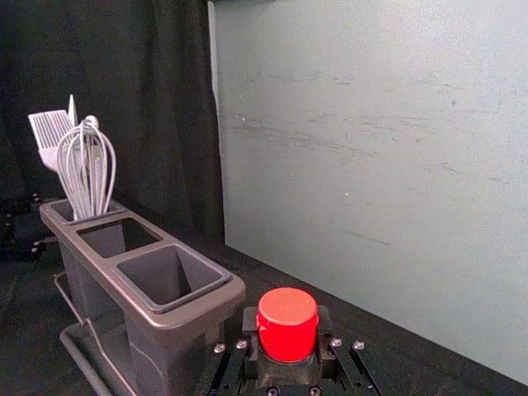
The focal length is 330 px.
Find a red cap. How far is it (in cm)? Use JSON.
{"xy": [286, 313], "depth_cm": 13.2}
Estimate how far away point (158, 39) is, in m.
0.812
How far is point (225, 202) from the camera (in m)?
1.012
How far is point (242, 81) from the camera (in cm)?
84.1
